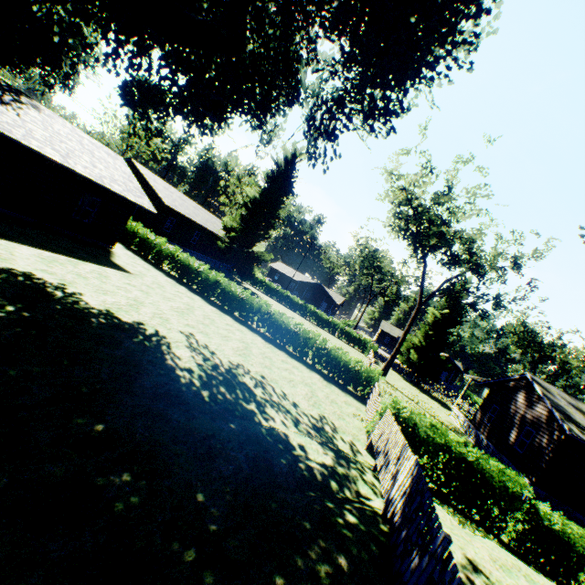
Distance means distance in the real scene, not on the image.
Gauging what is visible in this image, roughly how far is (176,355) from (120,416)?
4541 mm

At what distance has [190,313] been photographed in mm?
15453

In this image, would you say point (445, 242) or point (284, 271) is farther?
point (284, 271)

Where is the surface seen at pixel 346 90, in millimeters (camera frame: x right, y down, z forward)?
(2237, -8328, 12031)

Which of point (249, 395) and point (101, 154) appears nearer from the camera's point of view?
point (249, 395)

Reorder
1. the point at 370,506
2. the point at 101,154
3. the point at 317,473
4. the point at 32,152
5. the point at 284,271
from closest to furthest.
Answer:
the point at 370,506 → the point at 317,473 → the point at 32,152 → the point at 101,154 → the point at 284,271

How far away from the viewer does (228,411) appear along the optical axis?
8.48 metres

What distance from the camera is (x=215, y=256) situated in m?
41.3

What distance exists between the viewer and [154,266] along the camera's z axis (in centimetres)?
2164

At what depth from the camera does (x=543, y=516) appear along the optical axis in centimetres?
940

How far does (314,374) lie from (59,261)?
13.8 metres

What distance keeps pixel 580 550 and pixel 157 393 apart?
13413mm

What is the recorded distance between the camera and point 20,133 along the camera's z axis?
13.2 metres

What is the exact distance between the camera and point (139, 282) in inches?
621

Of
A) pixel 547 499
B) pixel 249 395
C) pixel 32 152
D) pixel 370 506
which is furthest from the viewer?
pixel 547 499

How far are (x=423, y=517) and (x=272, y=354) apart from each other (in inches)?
489

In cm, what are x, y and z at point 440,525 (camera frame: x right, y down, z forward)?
(208, 327, 411)

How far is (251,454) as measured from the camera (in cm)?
645

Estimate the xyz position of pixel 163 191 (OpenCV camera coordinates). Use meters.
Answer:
(-13.51, -10.55, 30.55)

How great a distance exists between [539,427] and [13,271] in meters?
26.6

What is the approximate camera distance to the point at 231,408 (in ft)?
28.8

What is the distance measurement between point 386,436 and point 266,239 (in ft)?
113
